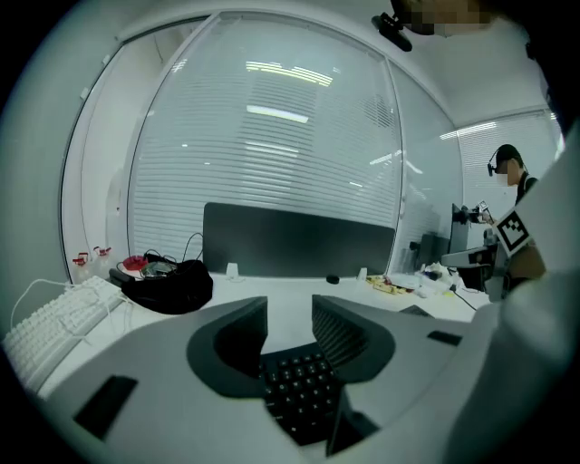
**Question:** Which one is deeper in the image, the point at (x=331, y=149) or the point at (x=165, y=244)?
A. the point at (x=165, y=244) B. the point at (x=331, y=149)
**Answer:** B. the point at (x=331, y=149)

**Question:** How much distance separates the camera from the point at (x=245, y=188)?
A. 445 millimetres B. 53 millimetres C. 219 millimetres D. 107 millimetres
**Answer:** A. 445 millimetres

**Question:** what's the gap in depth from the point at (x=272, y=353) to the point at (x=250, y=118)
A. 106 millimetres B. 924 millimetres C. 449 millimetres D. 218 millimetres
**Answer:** D. 218 millimetres

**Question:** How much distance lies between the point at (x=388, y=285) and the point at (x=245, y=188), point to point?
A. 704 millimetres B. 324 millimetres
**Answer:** A. 704 millimetres

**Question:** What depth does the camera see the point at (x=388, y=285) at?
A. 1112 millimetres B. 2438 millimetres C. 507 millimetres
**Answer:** C. 507 millimetres

